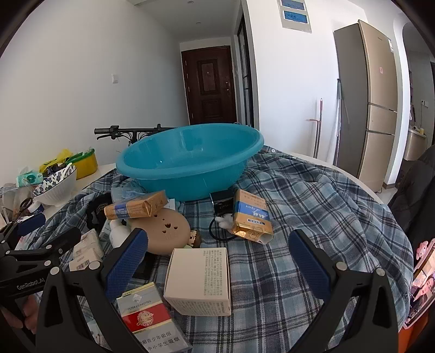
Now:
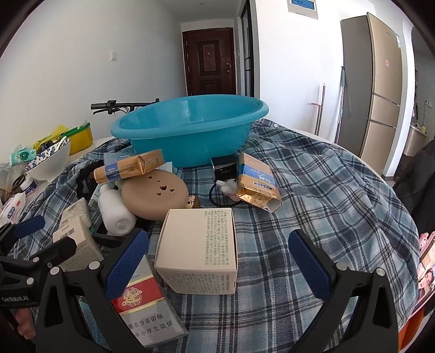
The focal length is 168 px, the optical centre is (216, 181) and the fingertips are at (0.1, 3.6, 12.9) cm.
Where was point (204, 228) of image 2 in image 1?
[203, 266]
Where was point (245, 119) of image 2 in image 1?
[241, 157]
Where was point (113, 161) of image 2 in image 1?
[121, 200]
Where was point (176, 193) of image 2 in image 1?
[179, 231]
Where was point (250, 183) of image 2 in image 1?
[245, 220]
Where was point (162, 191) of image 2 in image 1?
[167, 229]
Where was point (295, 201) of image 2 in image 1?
[287, 232]
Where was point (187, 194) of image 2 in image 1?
[189, 231]
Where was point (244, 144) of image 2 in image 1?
[242, 174]
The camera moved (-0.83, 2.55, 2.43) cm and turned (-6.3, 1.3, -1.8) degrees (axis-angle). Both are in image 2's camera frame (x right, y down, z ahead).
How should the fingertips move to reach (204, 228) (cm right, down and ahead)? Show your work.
In image 1: (203, 266)
Lens distortion: too large to triangulate
Depth ≈ 11.6 cm
Right of the camera ≈ -0.8 cm
Down from the camera ≈ 3.4 cm
From the fingertips = (right, down, depth) - fingertips = (-0.8, 3.4, 11.6) - (0.1, 3.6, 12.9) = (-0.9, -0.2, -1.3) cm
Between the fingers? yes
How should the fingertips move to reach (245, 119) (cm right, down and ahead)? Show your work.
In image 1: (241, 157)
Lens distortion: too large to triangulate
Depth ≈ 22.2 cm
Right of the camera ≈ 4.2 cm
Down from the camera ≈ -8.7 cm
From the fingertips = (right, down, depth) - fingertips = (4.2, -8.7, 22.2) - (0.1, 3.6, 12.9) = (4.1, -12.3, 9.3) cm
Between the fingers? no
